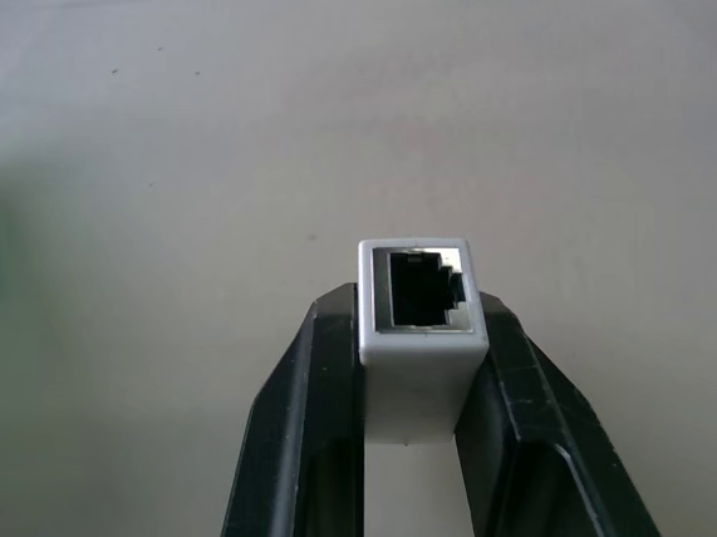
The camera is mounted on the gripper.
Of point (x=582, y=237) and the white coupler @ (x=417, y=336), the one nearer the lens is the white coupler @ (x=417, y=336).
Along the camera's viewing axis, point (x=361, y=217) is 5.6 inches out.
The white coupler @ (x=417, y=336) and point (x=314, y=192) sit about 3.6 inches from each other.
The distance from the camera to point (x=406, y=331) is 2.7 inches.
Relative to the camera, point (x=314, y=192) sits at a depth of 5.9 inches.
